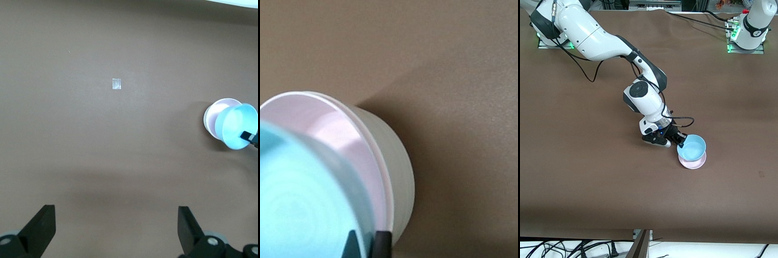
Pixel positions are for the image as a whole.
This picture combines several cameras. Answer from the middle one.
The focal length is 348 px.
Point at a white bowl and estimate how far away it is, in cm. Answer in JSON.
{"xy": [397, 169], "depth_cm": 19.9}
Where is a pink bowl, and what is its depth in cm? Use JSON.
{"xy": [324, 130], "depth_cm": 24.3}
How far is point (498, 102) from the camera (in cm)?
18.8
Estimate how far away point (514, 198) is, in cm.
18.3
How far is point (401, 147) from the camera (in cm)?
21.6
